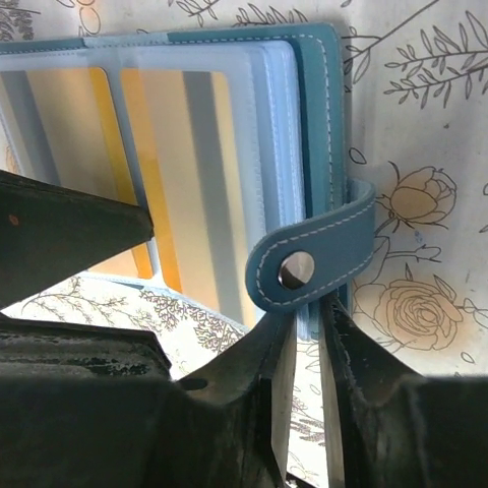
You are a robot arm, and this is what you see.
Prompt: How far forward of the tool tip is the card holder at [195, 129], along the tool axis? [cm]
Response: 3.3 cm or so.

